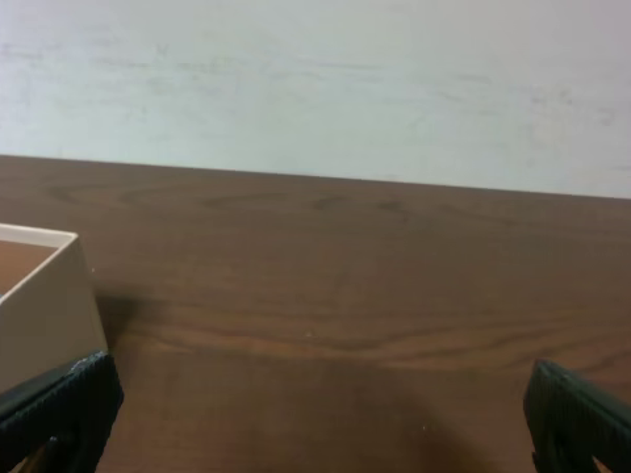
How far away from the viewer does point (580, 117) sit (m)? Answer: Estimated at 0.549 m.
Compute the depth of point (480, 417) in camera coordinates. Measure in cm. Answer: 28.5 cm.
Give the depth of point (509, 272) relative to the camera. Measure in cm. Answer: Looks like 43.3 cm.
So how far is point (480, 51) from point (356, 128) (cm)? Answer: The distance is about 17.4 cm.
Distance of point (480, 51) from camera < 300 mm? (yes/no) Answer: no
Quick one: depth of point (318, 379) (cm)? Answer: 30.5 cm from the camera.
